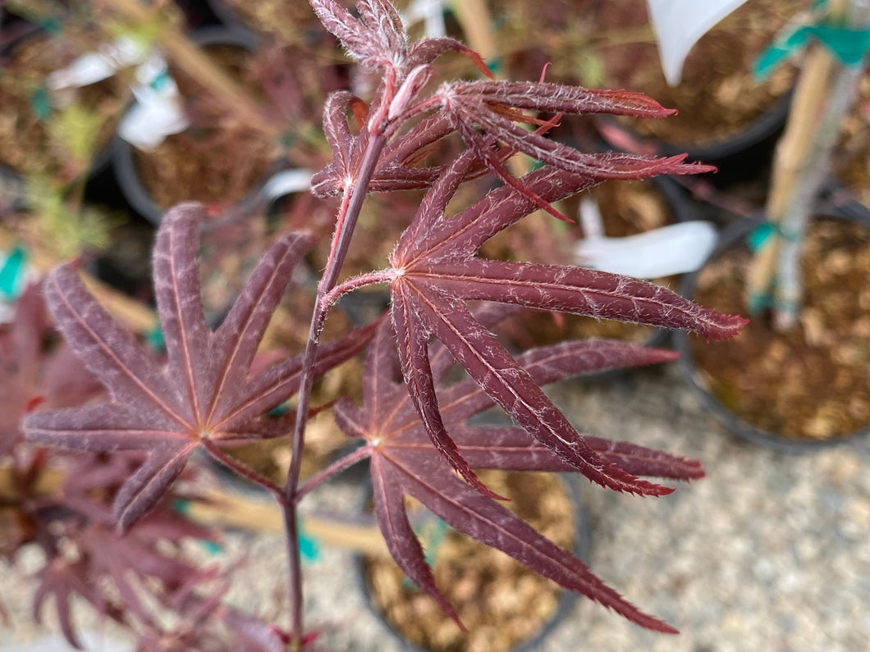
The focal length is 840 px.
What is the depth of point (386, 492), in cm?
20.0
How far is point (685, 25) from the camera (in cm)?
21.2
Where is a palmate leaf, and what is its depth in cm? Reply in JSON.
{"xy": [487, 452], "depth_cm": 20.0}
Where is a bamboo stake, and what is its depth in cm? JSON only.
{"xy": [788, 167], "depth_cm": 32.3}
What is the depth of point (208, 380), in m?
0.21
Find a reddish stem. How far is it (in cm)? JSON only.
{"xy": [309, 359], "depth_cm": 18.6}
